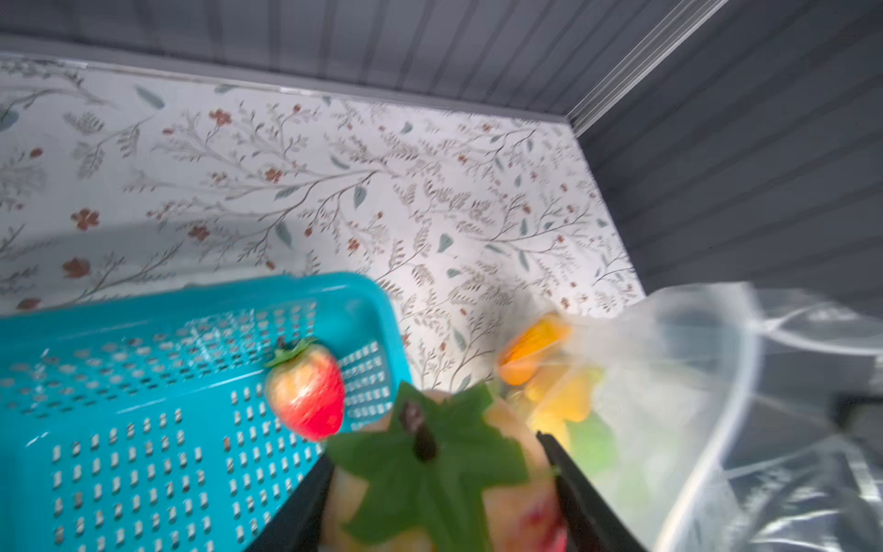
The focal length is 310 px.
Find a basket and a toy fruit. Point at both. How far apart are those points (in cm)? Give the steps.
Basket: pixel (151, 457), depth ≈ 22.3 cm
Toy fruit: pixel (305, 380), depth ≈ 23.7 cm
Offset in the image plane ≈ 11.5 cm
Depth offset = 23.7 - 22.3 = 1.4 cm
Total distance = √(offset in the image plane² + depth offset²) = √(11.5² + 1.4²) = 11.6 cm
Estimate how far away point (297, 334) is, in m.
0.24
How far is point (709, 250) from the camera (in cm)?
53.3
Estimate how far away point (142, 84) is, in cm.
30.1
